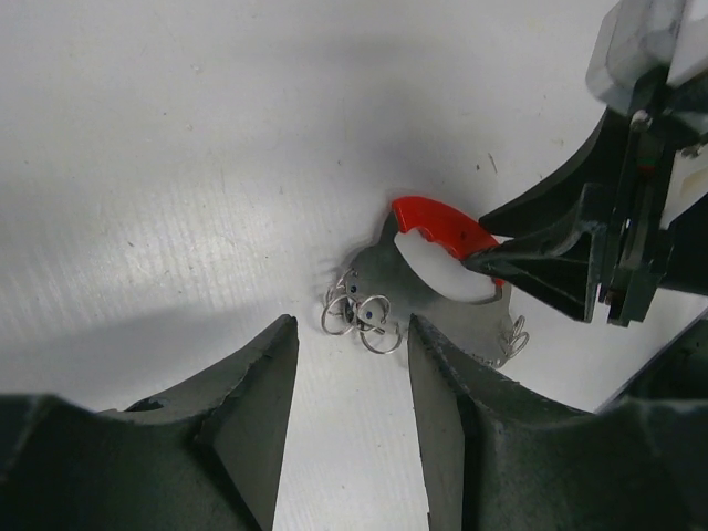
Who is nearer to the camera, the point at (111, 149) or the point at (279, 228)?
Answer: the point at (111, 149)
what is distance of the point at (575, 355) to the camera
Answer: 0.365 m
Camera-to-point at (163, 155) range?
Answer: 0.185 m
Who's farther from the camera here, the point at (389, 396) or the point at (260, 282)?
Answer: the point at (389, 396)
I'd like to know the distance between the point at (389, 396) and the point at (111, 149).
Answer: 0.189 m
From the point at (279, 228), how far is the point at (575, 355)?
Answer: 0.286 m
